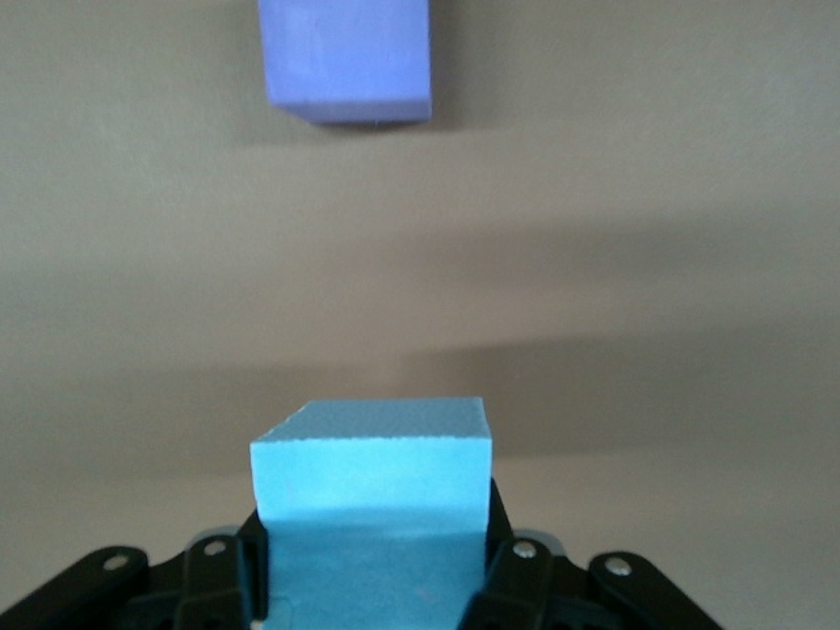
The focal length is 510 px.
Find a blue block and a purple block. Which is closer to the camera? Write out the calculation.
Blue block: at (372, 505), depth ≈ 12.2 cm
Purple block: at (348, 59), depth ≈ 18.6 cm
Depths: 12.2 < 18.6
Closer: blue block
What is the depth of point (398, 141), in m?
0.249
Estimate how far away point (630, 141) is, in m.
0.248
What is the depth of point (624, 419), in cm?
28.4
